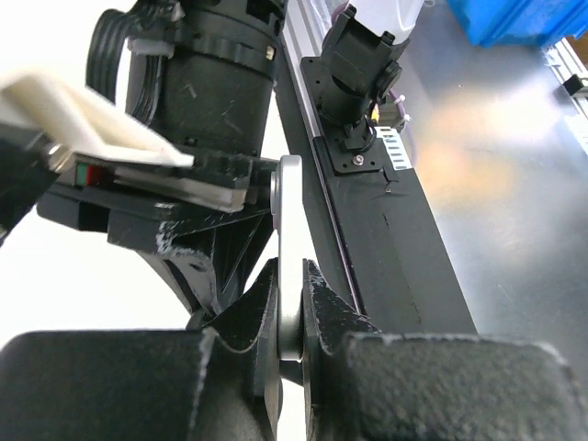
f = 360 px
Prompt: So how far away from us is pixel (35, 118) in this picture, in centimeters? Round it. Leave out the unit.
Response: 7

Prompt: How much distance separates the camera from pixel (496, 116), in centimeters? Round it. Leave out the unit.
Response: 58

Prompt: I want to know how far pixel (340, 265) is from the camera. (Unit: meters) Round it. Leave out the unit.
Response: 0.42

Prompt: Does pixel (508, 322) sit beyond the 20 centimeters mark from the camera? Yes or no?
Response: Yes.

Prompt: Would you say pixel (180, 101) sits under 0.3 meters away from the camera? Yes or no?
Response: Yes.

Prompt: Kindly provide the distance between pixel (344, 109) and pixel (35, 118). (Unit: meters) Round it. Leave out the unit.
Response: 0.42

